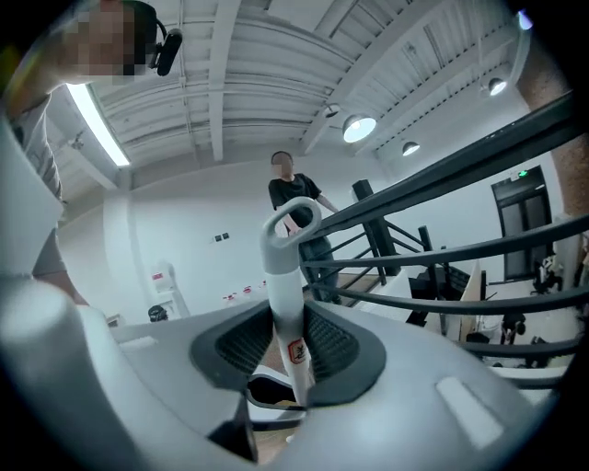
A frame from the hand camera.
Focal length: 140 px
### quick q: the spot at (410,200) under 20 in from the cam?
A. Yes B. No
A

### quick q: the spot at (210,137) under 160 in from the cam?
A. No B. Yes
B

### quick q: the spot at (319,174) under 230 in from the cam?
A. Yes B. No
A

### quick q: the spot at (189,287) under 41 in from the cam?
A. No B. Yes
A

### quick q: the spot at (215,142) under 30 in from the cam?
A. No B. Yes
A

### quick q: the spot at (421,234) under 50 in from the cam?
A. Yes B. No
B

